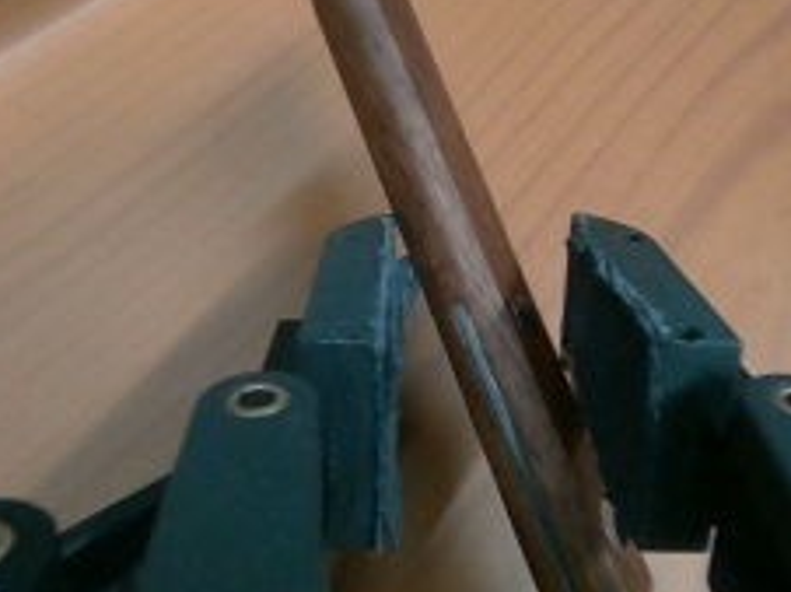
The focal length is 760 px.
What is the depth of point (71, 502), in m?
0.10
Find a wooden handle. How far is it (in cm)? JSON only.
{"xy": [589, 572], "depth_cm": 8.1}
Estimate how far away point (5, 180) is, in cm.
12.2
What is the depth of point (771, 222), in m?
0.17
